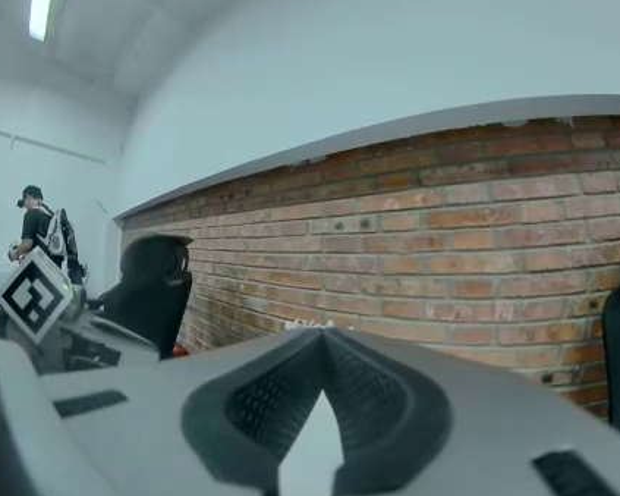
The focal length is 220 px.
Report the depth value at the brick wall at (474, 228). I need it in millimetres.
474 mm.
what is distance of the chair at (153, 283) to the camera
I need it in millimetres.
672 mm.
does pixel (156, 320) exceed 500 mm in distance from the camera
Yes.
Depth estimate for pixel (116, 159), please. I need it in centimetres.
234.2 cm.
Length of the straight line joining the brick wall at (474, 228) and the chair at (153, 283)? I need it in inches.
38.4 in.
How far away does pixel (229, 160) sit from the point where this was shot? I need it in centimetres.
80.0 cm.
